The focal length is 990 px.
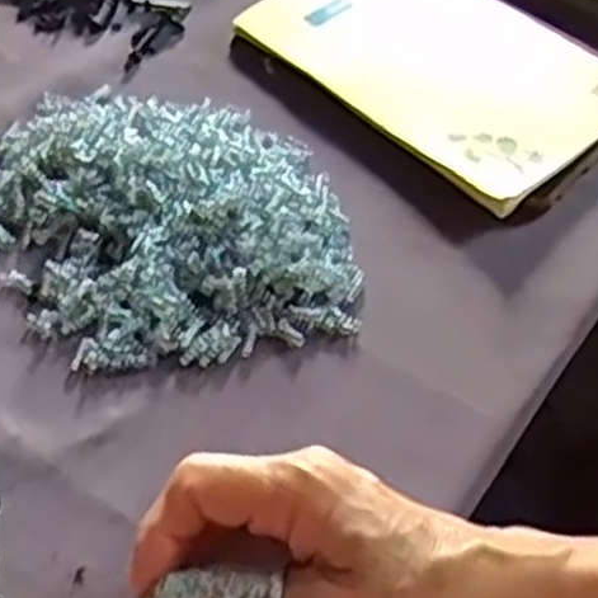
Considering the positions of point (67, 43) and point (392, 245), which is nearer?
point (392, 245)

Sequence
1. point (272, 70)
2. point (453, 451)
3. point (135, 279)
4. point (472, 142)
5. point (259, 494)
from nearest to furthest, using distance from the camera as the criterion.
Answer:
1. point (259, 494)
2. point (453, 451)
3. point (135, 279)
4. point (472, 142)
5. point (272, 70)

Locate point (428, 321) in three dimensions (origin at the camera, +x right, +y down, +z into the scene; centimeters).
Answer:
(5.8, 1.0, 44.4)

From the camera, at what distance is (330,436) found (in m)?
0.416

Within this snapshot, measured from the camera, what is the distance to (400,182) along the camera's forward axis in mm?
495

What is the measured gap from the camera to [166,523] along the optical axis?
323 millimetres

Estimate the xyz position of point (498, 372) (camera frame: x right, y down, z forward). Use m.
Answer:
(0.087, 0.032, 0.427)

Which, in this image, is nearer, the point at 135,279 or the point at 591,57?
the point at 135,279

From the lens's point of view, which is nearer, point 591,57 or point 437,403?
point 437,403

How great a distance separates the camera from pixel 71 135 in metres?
0.503

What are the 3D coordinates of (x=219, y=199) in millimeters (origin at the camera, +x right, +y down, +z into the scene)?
(-37, -47, 465)

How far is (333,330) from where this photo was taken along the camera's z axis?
0.442m

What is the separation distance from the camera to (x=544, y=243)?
465 mm

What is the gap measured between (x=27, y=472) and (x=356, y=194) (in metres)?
0.196

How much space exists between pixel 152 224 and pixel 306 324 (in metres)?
0.087

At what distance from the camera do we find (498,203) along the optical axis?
469mm

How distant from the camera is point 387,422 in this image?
1.371 feet

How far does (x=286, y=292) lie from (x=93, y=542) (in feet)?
0.426

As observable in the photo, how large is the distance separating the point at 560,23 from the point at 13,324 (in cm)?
35.3

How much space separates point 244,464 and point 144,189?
7.46 inches

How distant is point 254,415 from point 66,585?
93 mm

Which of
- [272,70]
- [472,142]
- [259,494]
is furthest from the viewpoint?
[272,70]

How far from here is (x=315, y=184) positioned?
485mm
